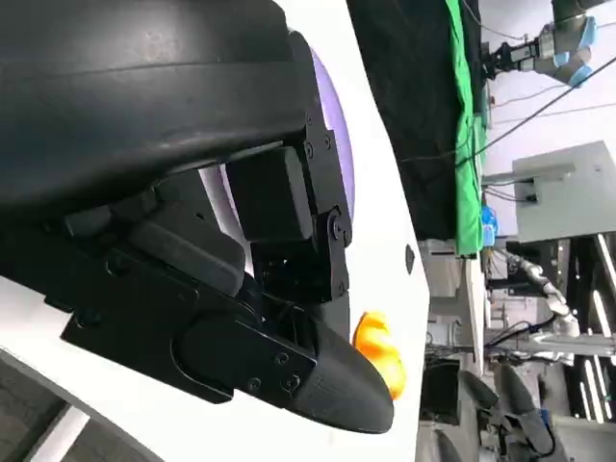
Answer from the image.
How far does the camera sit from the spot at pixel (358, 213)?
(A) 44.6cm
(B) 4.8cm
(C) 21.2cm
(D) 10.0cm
A

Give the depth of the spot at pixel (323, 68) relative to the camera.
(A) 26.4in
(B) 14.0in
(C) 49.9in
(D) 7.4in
B

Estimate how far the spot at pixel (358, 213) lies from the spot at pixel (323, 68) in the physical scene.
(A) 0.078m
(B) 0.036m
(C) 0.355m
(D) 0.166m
D

